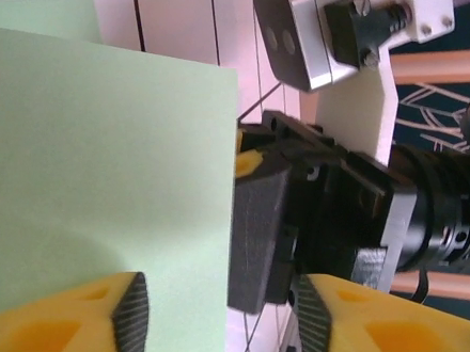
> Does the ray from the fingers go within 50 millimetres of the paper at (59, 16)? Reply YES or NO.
NO
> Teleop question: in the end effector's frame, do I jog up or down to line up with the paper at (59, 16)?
up
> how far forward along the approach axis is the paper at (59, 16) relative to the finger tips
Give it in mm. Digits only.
88
